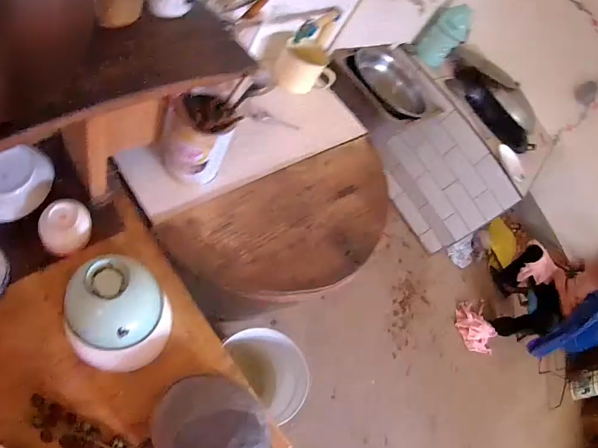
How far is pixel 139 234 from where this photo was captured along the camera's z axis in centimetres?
64.6

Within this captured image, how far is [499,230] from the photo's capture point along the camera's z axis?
2287 mm

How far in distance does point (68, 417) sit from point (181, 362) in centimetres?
21.7

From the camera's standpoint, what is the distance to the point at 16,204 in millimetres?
531

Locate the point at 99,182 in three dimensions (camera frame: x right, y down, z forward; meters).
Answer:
(-0.357, -0.077, 0.589)

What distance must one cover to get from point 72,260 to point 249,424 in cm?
41.7

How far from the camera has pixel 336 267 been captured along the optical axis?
0.825 m

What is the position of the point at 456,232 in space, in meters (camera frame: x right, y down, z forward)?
(0.776, 0.037, 1.689)

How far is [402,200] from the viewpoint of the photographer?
1820mm

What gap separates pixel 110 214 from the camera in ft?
2.063

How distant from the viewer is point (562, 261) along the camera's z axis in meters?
1.674

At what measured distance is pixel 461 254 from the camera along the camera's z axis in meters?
1.924

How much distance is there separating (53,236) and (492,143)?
156.7 centimetres

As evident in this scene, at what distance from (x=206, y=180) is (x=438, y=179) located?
47.77 inches

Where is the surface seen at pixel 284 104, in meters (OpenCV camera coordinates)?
(-0.033, -0.324, 0.958)

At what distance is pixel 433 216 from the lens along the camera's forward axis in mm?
1746

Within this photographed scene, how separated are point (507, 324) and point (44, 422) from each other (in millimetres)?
2177
